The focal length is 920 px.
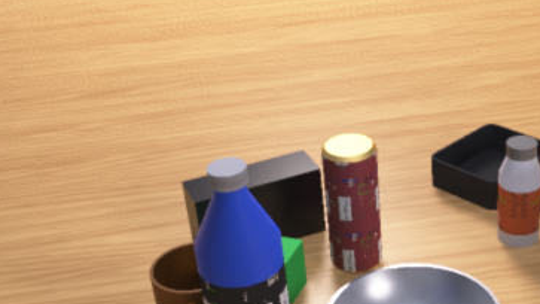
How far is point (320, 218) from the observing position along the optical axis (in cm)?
99.0

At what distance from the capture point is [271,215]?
96.6 centimetres

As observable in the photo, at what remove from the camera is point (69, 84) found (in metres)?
1.440

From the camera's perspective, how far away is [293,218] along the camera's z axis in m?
0.978

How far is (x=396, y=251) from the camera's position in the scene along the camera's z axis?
3.115 feet

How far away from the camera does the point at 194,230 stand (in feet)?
3.198
